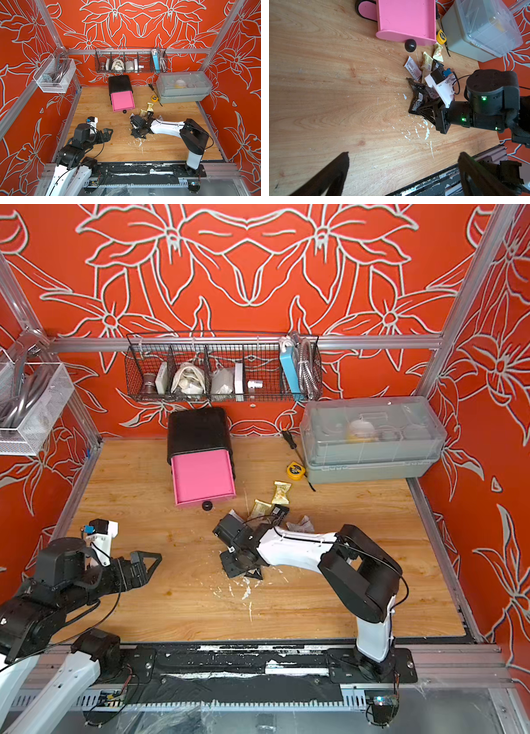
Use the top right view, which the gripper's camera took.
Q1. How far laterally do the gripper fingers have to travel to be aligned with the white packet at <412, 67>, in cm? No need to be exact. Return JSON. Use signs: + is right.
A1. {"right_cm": 4}

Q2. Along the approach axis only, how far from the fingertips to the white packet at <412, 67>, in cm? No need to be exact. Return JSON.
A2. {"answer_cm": 32}

